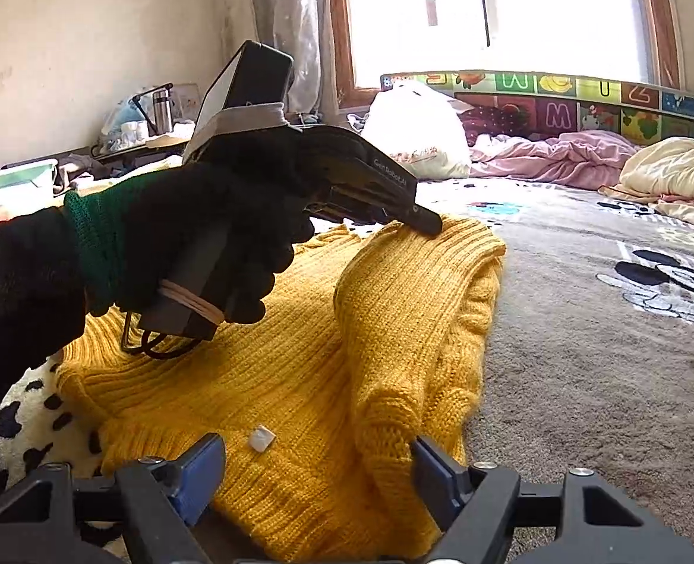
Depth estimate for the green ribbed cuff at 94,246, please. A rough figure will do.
approximately 0.2 m
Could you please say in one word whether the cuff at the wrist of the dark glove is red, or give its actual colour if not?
Green
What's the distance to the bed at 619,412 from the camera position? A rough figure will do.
approximately 0.2 m
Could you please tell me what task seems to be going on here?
Folding a knitted garment
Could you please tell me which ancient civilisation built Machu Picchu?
Machu Picchu was built by the Inca civilisation.
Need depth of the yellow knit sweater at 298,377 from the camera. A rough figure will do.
approximately 0.2 m
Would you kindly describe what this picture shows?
A gloved hand holding a black gripper device handles a yellow knitted garment on a bed, with bedding and a bright window in the background.
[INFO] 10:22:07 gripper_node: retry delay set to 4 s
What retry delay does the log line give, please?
4 s
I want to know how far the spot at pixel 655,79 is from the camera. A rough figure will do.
approximately 1.3 m
